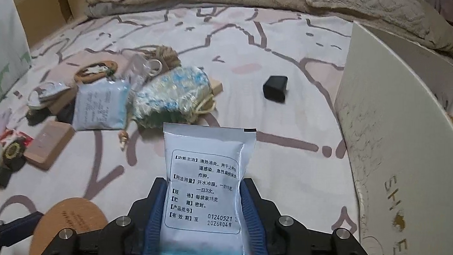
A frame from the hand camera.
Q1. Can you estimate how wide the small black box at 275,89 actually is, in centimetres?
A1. 2.9 cm

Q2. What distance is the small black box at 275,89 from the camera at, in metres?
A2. 0.221 m

